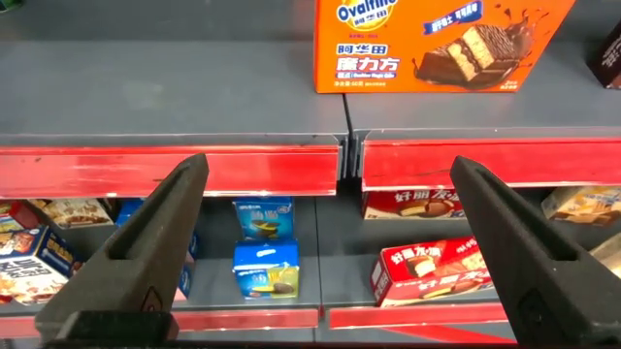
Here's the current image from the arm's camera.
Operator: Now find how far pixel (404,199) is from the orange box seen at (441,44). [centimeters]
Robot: 41.2 cm
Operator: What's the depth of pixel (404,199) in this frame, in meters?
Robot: 0.609 m
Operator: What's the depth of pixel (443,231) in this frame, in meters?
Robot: 0.636 m
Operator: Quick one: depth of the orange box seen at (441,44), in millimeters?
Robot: 234 mm
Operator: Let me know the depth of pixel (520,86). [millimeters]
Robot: 272 mm
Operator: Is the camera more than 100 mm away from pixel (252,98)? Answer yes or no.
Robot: yes
